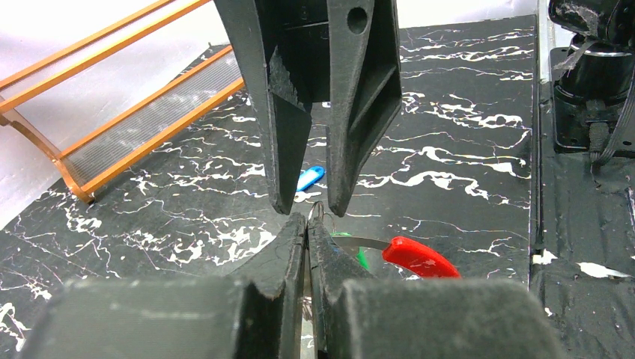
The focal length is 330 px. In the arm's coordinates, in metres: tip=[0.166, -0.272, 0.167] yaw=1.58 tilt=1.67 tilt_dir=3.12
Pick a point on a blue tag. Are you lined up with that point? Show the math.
Blue tag: at (309, 177)
Spot straight below the gripper: (358, 341)
Gap right in the image ~ -0.038 m
Gap up in the image ~ 0.188 m
Image right, in the arm's axes = (cos(yaw), sin(yaw)) = (cos(1.58), sin(1.58)) = (-0.009, 1.000)
Image up, in the arm's axes = (-sin(yaw), cos(yaw)) = (-1.000, -0.009)
Move = gap right * image right + gap up * image up = -0.038 * (-0.009, 1.000) + 0.188 * (-1.000, -0.009) = (-0.188, -0.040) m
Target = tip + move = (0.166, -0.272) + (-0.188, -0.040) = (-0.022, -0.312) m
Length of the move = sqrt((-0.188)**2 + (-0.040)**2) = 0.192 m
Lined up (within 0.02 m)? 0.192 >= 0.02, so no
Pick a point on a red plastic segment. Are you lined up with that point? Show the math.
Red plastic segment: at (406, 253)
Spot straight below the gripper: (358, 341)
Gap right in the image ~ 0.044 m
Gap up in the image ~ 0.005 m
Image right, in the arm's axes = (cos(yaw), sin(yaw)) = (cos(1.58), sin(1.58)) = (-0.009, 1.000)
Image up, in the arm's axes = (-sin(yaw), cos(yaw)) = (-1.000, -0.009)
Move = gap right * image right + gap up * image up = 0.044 * (-0.009, 1.000) + 0.005 * (-1.000, -0.009) = (-0.005, 0.044) m
Target = tip + move = (0.166, -0.272) + (-0.005, 0.044) = (0.161, -0.228) m
Length of the move = sqrt((-0.005)**2 + 0.044**2) = 0.044 m
Lined up (within 0.02 m)? 0.044 >= 0.02, so no
